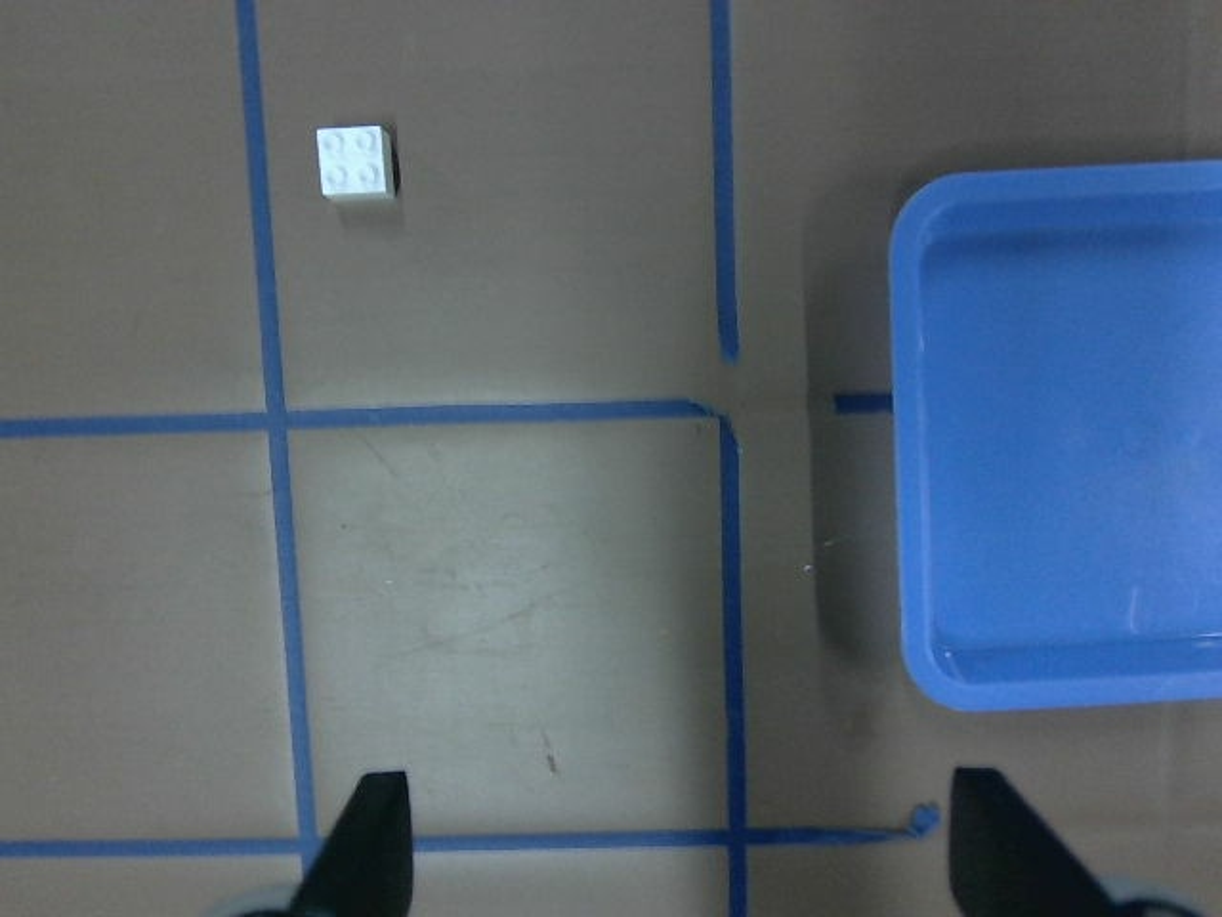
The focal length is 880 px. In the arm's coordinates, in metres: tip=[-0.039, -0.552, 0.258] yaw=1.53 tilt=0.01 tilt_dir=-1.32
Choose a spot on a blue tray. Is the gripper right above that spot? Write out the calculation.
Blue tray: at (1058, 291)
Spot straight below the gripper: (648, 522)
Gap right in the image ~ 0.188 m
Gap up in the image ~ 0.107 m
Image right, in the arm's axes = (cos(yaw), sin(yaw)) = (cos(1.53), sin(1.53)) = (0.041, 0.999)
Image up, in the arm's axes = (-sin(yaw), cos(yaw)) = (-0.999, 0.041)
Move = gap right * image right + gap up * image up = 0.188 * (0.041, 0.999) + 0.107 * (-0.999, 0.041) = (-0.099, 0.192) m
Target = tip + move = (-0.039, -0.552) + (-0.099, 0.192) = (-0.138, -0.360) m
Distance to move = sqrt((-0.099)**2 + 0.192**2) = 0.216 m
Lined up (within 0.02 m)? 0.216 >= 0.02, so no
